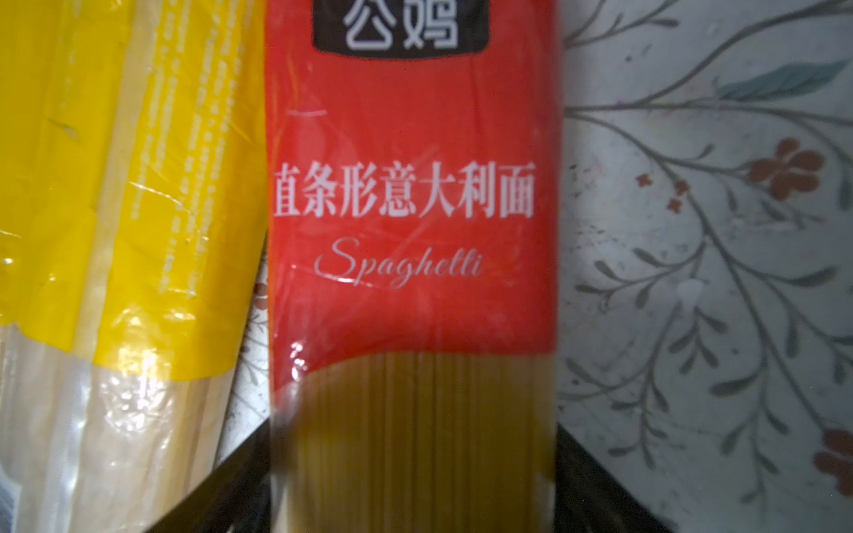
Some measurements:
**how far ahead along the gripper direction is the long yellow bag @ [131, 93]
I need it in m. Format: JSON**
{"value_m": 0.034}

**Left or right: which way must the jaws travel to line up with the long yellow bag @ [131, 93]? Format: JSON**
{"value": "left"}

